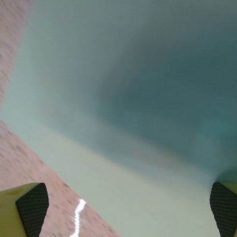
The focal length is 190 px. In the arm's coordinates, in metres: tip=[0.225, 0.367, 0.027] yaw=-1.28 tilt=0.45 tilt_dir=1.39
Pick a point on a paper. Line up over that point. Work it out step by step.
Paper: at (135, 94)
Where the gripper would land: (141, 173)
Error right in the image ≈ -0.003 m
Error up in the image ≈ 0.045 m
Image right, in the arm's axes = (cos(yaw), sin(yaw)) = (cos(-1.28), sin(-1.28)) = (0.287, -0.958)
Image up, in the arm's axes = (-sin(yaw), cos(yaw)) = (0.958, 0.287)
Move = error right × image right + error up × image up = -0.003 × (0.287, -0.958) + 0.045 × (0.958, 0.287) = (0.042, 0.016) m
Goal = tip + move = (0.225, 0.367) + (0.042, 0.016) = (0.267, 0.383) m
Length of the move = √(0.042² + 0.016²) = 0.045 m
Already lined up (within 0.02 m)? 0.045 ≥ 0.02, so no
